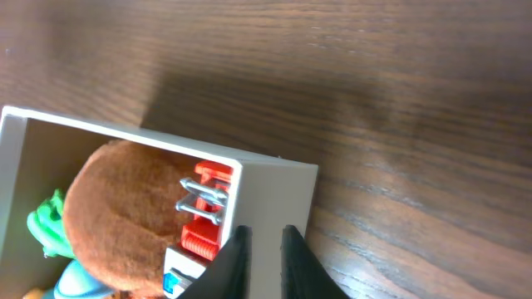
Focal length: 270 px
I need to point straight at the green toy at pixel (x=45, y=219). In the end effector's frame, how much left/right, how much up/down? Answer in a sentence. The in-plane displacement from the gripper axis to the green toy at pixel (x=45, y=219) amounts to 14.5 cm left and 4.5 cm down.
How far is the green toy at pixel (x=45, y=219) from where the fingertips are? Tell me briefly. My estimate: 16.6 cm.
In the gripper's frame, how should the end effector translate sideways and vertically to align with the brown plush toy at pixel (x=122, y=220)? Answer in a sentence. Move the gripper 7.9 cm left and 2.7 cm down.
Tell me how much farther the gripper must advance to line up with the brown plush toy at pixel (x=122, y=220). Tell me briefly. 4.7 cm forward.
